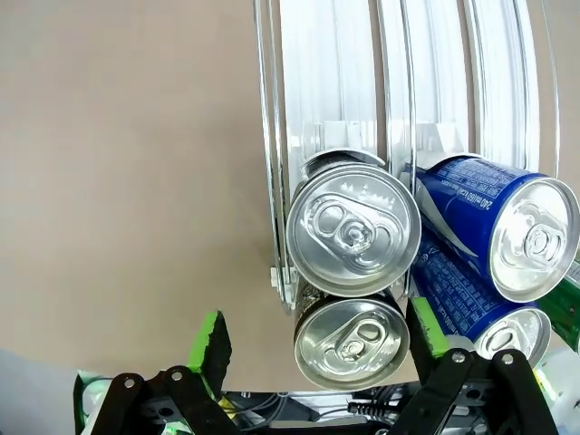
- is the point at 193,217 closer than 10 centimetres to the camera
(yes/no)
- no
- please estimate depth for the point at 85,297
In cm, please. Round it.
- around 28 centimetres
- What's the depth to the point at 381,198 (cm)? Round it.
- around 12 centimetres
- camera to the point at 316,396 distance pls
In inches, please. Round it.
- around 19 inches
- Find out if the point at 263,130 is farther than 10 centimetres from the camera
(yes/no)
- yes
